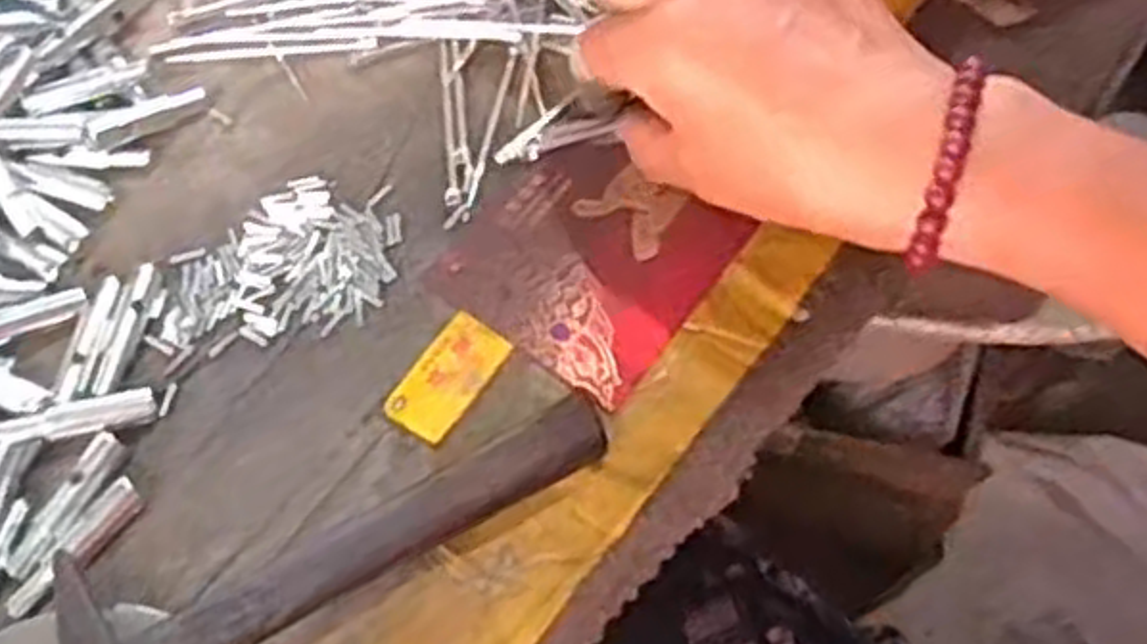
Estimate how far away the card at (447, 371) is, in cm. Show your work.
Edge pixels: (488, 327), (403, 432)
Real size: about 4.6 cm
Size in the image = sqrt((488 - 403)^2 + (432 - 327)^2) = 135 px
Focal length: about 1150 px
Depth = focal length * real size / size in the image = 1150 * 4.6 / 135 = 39.2 cm
